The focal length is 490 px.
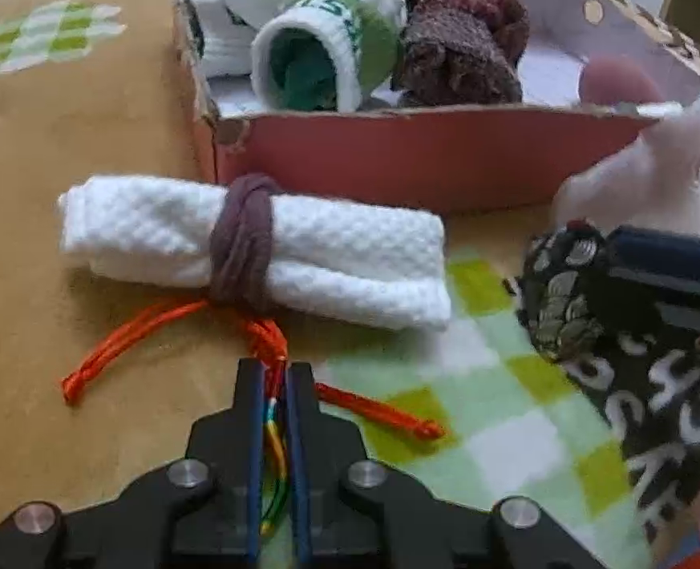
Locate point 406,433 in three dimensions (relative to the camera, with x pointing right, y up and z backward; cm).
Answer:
(1.5, -3.8, -12.1)

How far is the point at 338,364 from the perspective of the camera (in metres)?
0.13

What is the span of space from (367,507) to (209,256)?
0.241 ft

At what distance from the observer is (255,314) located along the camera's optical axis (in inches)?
5.21

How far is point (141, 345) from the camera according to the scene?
0.12 metres

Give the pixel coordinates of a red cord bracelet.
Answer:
(267, 341)

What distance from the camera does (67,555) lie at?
5.9cm

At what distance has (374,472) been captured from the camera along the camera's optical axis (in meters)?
0.08

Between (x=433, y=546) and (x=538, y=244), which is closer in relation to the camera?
(x=433, y=546)

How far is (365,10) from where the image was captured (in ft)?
0.56

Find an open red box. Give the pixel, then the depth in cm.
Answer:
[407,161], 14.6 cm

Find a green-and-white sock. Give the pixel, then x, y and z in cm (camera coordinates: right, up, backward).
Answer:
(327, 49), at (-0.6, 8.1, -15.7)

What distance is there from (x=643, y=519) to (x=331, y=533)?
0.11 metres

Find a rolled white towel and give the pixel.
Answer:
[357, 248]

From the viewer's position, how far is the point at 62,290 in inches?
4.97

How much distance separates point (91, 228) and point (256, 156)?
0.156 ft

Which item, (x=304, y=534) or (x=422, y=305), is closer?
(x=304, y=534)

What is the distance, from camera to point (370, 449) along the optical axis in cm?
11.6

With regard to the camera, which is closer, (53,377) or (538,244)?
(53,377)

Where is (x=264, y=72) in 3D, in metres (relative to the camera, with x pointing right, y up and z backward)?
(-0.031, 0.080, -0.172)

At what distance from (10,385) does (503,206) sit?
177 mm
